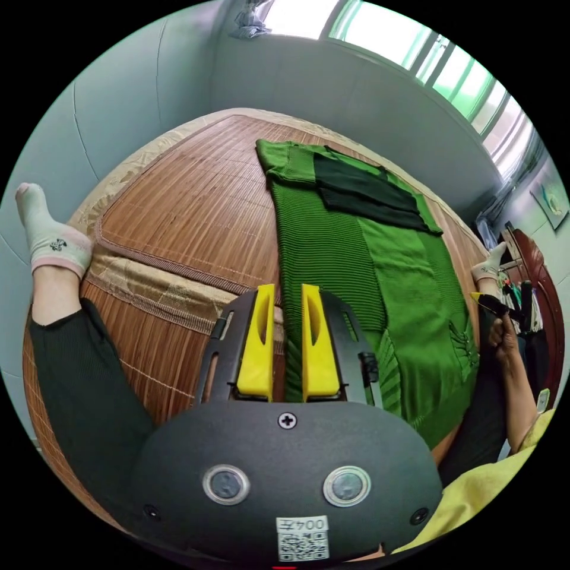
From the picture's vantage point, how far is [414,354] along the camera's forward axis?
0.672 feet

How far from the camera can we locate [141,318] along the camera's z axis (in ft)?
0.513

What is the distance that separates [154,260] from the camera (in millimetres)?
179

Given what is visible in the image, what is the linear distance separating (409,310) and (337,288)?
0.145 meters

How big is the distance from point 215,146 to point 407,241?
0.507 metres

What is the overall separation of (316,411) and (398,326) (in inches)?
9.19

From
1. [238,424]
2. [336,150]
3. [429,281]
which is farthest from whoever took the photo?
[336,150]

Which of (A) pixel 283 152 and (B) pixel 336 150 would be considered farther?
(B) pixel 336 150

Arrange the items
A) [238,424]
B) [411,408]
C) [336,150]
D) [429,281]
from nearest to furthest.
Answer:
1. [238,424]
2. [411,408]
3. [429,281]
4. [336,150]

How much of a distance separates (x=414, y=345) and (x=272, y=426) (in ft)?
0.891

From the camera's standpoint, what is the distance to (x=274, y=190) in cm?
26.4

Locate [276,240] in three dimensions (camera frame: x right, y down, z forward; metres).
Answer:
(-0.015, -0.071, 0.234)

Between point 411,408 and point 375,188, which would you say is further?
point 375,188

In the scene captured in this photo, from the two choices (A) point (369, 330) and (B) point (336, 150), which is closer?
(A) point (369, 330)

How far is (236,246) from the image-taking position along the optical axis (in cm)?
21.5

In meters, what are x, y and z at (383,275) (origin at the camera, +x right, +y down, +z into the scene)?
(0.161, -0.024, 0.251)

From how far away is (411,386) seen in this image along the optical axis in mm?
183

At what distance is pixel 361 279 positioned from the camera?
0.773ft

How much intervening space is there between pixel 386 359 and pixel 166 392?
27.4cm

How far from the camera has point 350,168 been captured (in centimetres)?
37.2

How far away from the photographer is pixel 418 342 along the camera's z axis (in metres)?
0.216

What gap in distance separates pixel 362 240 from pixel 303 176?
0.173 m

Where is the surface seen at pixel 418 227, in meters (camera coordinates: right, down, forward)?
(0.358, -0.168, 0.352)
